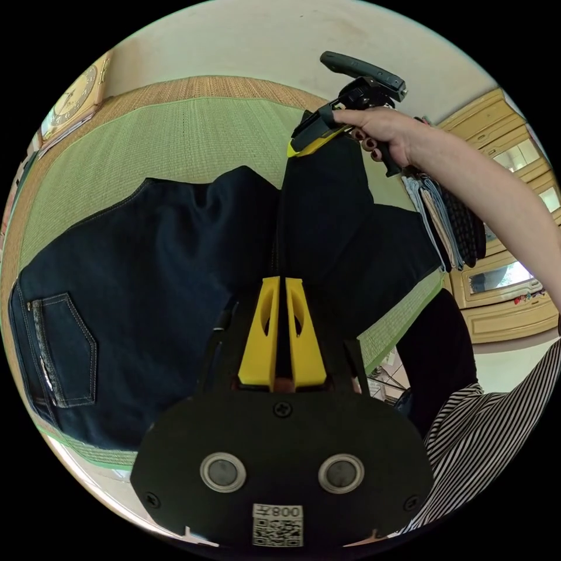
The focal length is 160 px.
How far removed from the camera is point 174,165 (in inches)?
9.00

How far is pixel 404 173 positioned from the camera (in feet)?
2.146

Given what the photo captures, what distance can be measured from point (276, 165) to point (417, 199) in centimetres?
75.1

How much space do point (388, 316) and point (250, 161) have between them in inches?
18.33

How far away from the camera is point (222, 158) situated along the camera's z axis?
0.270m

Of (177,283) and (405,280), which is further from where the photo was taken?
(405,280)

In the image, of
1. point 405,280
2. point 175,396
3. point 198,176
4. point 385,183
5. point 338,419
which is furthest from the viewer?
point 385,183

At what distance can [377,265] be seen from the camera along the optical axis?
0.326 meters

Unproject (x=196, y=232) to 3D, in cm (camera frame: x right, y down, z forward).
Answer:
(-12.6, -7.7, 21.0)

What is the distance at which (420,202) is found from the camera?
1.907ft

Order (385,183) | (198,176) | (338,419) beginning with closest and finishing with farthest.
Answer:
(338,419) → (198,176) → (385,183)

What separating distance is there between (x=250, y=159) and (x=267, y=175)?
0.059 metres

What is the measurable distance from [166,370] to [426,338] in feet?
2.324

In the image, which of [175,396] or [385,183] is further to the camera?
[385,183]

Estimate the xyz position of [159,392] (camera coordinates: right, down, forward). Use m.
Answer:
(-0.169, 0.145, 0.154)

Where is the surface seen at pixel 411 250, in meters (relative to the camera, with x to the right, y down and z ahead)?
(0.399, -0.109, 0.420)

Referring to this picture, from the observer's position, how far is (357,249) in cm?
31.6

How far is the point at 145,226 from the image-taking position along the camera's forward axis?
0.176 metres

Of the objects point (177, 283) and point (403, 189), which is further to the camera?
point (403, 189)

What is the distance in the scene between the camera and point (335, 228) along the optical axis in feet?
0.967

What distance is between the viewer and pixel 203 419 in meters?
0.042

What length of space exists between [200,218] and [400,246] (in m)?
0.483

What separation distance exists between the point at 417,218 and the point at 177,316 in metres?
0.873
